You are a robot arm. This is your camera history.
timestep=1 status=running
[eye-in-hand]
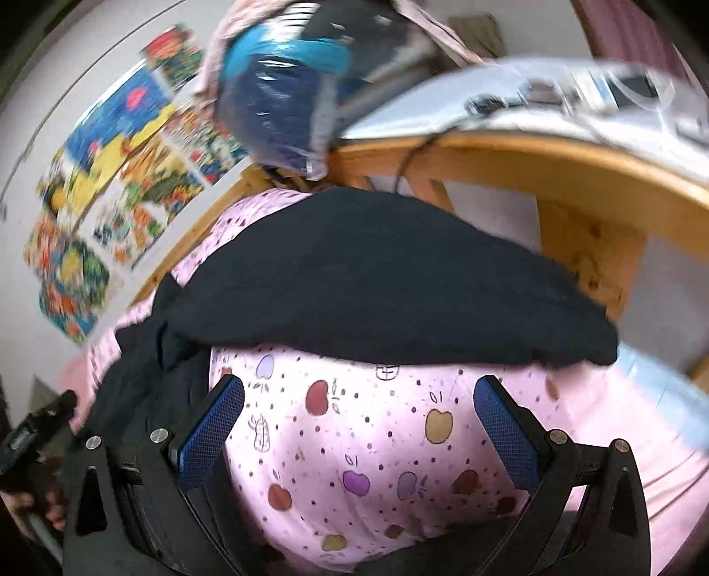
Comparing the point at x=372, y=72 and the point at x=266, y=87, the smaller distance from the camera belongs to the point at x=266, y=87.
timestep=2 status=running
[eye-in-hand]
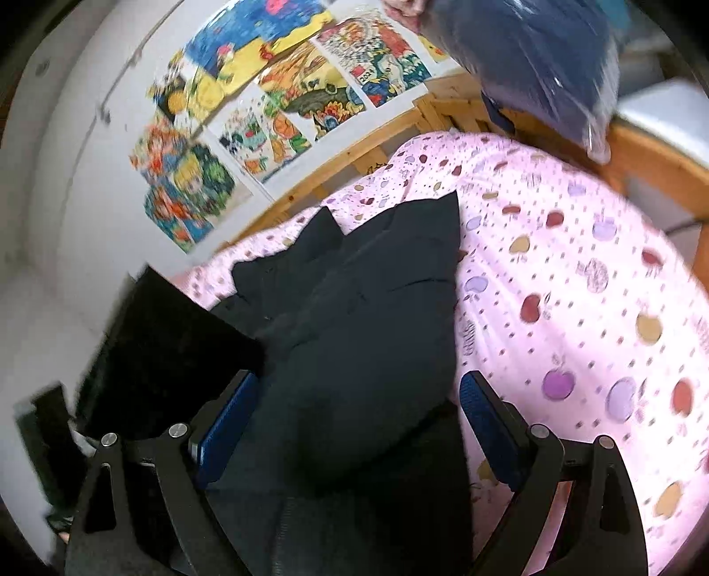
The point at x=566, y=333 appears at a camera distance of 0.101 meters.
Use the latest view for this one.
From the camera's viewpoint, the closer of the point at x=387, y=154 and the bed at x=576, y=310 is the bed at x=576, y=310.
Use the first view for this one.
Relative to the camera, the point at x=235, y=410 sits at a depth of 0.100 meters.
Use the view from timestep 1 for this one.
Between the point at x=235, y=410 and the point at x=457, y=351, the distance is 0.117 meters.
